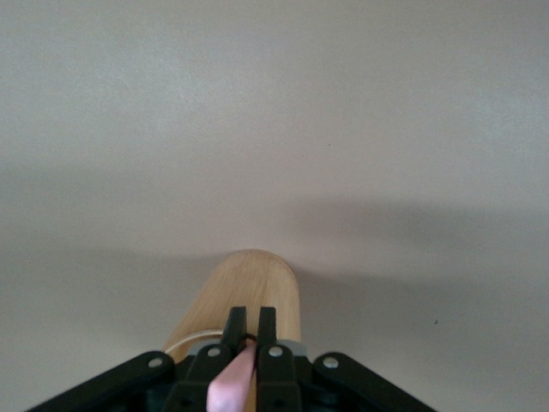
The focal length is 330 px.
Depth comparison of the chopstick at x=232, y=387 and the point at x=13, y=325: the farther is the point at x=13, y=325.
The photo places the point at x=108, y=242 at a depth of 30 centimetres.
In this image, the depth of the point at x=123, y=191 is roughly 29 centimetres.
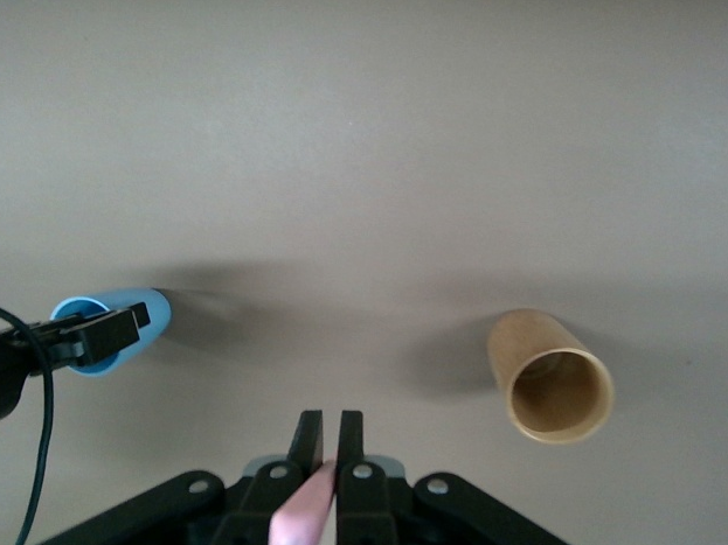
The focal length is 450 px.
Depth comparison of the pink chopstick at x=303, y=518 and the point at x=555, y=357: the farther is the point at x=555, y=357.
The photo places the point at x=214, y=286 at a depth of 52 centimetres.
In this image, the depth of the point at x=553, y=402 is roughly 43 centimetres.
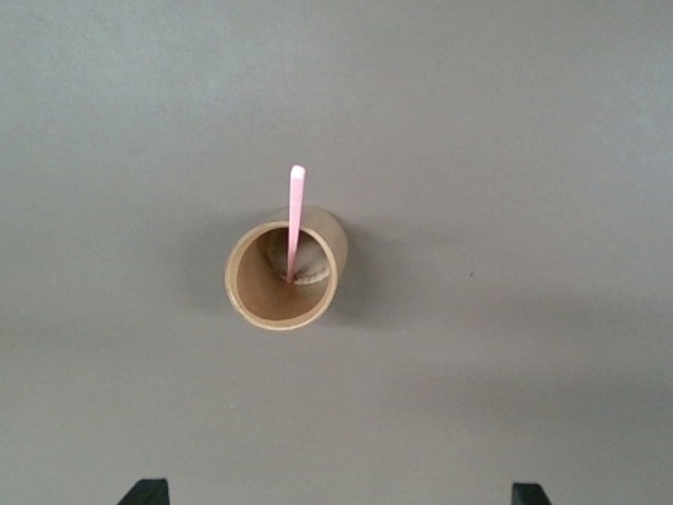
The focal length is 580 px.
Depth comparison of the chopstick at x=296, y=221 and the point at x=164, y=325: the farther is the point at x=164, y=325.
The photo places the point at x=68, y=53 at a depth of 54 centimetres.
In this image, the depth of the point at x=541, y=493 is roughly 13 centimetres.
